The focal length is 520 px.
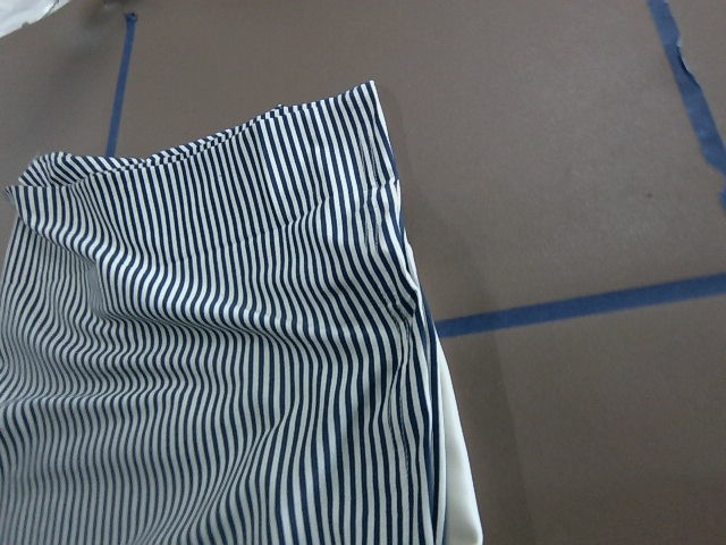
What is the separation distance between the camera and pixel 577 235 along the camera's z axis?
26.8 centimetres

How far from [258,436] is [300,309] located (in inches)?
2.86

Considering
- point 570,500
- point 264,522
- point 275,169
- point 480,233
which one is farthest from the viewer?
point 275,169

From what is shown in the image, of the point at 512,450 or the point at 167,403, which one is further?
the point at 167,403

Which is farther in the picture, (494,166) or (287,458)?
(494,166)

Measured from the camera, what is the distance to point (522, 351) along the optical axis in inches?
10.14

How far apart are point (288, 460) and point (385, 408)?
0.06 meters

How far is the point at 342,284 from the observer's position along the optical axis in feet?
0.94

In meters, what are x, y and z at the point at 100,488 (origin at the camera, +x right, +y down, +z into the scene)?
(-0.158, 0.131, 0.314)

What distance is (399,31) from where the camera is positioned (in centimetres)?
36.3

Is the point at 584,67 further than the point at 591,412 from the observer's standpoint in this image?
Yes

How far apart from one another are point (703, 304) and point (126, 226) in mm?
354

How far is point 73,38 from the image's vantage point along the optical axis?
1.692 ft

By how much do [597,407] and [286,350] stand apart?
161mm

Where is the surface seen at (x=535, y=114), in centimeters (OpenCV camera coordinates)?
(9.9, -9.0, 30.2)

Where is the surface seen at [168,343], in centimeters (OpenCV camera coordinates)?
(-12.6, 4.7, 33.7)

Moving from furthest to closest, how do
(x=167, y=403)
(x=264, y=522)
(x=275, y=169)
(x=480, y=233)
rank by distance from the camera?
(x=275, y=169)
(x=167, y=403)
(x=480, y=233)
(x=264, y=522)

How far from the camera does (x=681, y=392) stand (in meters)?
0.23

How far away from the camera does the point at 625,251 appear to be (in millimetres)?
257

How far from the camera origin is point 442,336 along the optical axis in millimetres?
275

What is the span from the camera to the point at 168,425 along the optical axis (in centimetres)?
30.8

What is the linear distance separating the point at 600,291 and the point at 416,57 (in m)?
0.20

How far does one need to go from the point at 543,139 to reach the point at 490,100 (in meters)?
0.04
